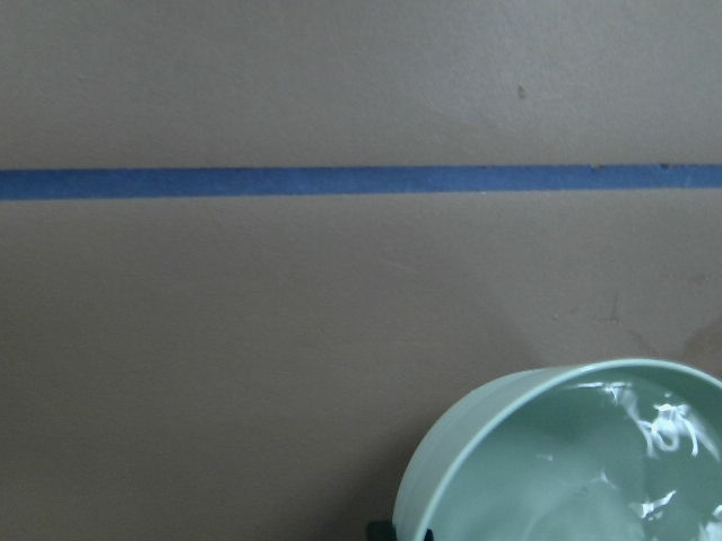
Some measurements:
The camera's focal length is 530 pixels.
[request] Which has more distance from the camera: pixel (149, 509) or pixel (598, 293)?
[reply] pixel (598, 293)
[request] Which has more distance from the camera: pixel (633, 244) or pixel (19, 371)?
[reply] pixel (633, 244)
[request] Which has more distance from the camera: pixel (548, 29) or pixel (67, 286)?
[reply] pixel (548, 29)
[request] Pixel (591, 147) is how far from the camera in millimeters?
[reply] about 202 mm
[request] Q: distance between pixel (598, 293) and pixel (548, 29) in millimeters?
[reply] about 102 mm
